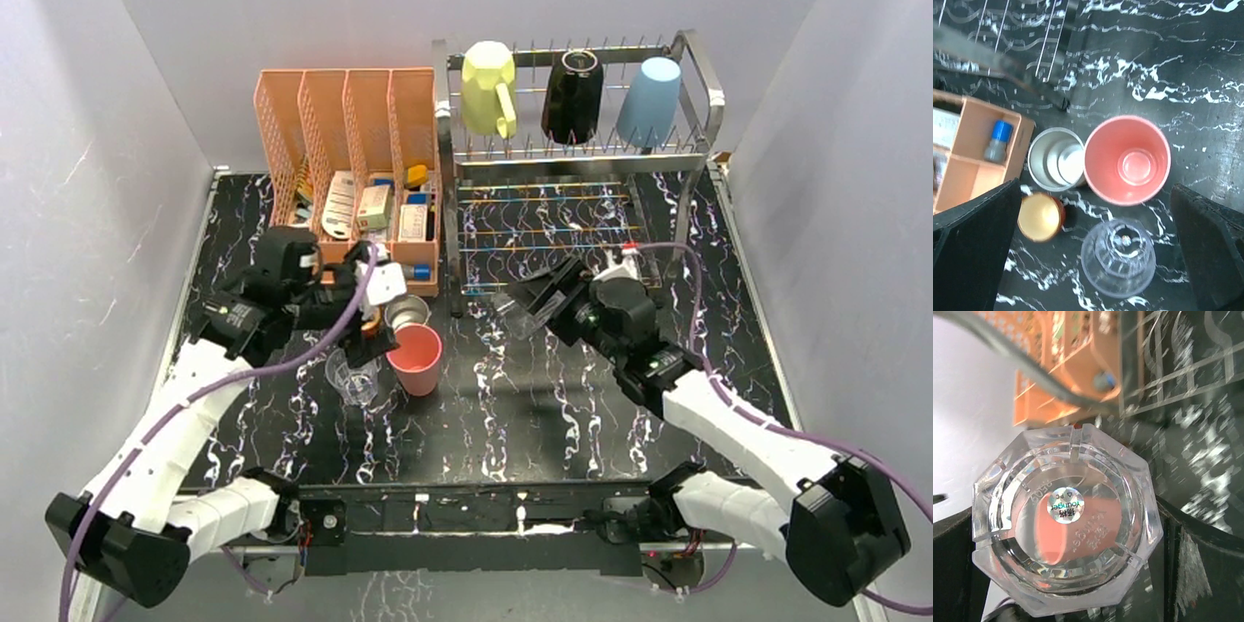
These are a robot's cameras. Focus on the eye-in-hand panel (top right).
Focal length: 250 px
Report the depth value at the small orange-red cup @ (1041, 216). about 34.8 centimetres
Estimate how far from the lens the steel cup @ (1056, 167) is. about 39.7 centimetres
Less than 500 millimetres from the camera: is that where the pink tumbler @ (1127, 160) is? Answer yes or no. yes
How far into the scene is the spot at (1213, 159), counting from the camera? about 34.2 centimetres
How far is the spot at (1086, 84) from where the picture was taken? about 40.4 centimetres
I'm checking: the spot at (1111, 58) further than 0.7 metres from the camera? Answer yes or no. no
